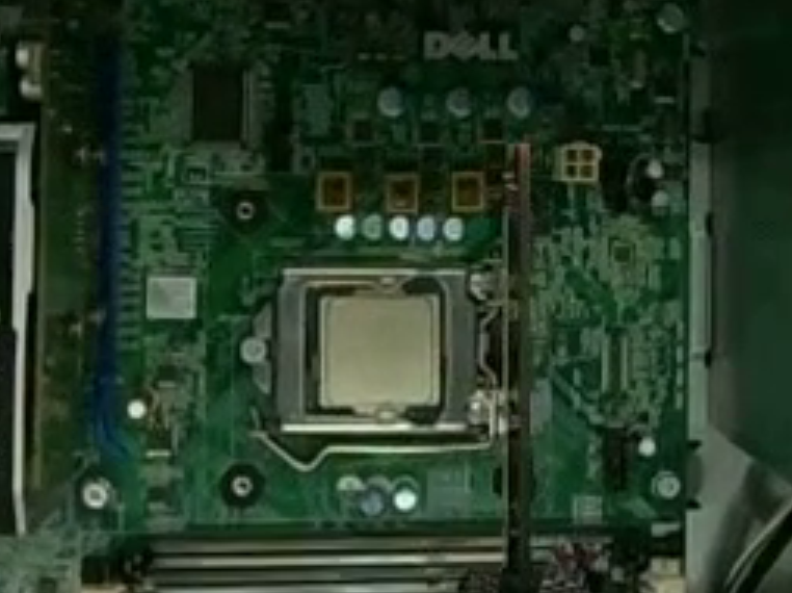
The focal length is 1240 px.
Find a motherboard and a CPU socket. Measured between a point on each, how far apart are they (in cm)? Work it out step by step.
Motherboard: at (151, 260), depth ~ 33.9 cm
CPU socket: at (372, 344), depth ~ 33.9 cm
Gap across the image ~ 6.5 cm
Depth gap = 33.9 - 33.9 = 0.0 cm
Straight-line distance = sqrt(gap across the image**2 + depth gap**2) = sqrt(6.5**2 + 0.0**2) = 6.5 cm
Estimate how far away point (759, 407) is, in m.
0.32
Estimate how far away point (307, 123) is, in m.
0.34
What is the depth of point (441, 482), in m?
0.34
